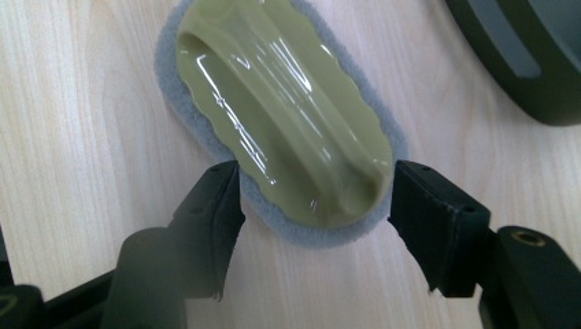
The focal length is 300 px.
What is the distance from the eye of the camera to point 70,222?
0.16m

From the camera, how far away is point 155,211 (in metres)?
0.16

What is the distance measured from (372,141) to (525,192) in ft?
0.38

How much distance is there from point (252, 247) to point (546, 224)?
169 mm

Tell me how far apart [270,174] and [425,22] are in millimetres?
118

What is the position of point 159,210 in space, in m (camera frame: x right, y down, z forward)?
(-0.070, 0.025, 0.159)

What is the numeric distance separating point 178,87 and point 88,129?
0.06 meters

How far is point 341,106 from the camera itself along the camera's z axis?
124mm

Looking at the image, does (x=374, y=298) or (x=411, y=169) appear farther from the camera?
(x=374, y=298)

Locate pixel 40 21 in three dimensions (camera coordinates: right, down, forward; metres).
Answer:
(-0.125, -0.072, 0.149)

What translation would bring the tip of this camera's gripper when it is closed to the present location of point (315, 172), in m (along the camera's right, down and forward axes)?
(0.002, -0.003, 0.011)

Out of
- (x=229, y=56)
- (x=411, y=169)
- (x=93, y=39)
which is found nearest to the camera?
(x=411, y=169)

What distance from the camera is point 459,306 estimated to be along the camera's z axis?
17.2cm

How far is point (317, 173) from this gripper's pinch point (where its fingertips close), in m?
0.01

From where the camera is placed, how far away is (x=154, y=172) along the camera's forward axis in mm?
157

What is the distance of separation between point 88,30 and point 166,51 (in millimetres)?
43

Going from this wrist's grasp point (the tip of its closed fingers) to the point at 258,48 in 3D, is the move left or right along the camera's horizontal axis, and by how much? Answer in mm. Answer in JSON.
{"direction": "left", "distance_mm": 19}

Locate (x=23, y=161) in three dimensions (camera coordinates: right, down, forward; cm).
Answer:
(-13.8, -0.2, 15.3)

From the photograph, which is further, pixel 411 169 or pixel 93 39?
pixel 93 39

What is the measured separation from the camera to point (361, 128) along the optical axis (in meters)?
0.13

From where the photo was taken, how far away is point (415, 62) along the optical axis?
161mm

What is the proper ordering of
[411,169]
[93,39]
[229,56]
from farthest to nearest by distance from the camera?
[93,39] → [229,56] → [411,169]

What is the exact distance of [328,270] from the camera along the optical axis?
16.6cm

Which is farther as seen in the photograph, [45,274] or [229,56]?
[45,274]

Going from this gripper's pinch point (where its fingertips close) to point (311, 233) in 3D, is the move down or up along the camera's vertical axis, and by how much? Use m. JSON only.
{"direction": "down", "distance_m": 0.026}

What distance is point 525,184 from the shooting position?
0.554ft

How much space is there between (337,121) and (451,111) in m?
0.08
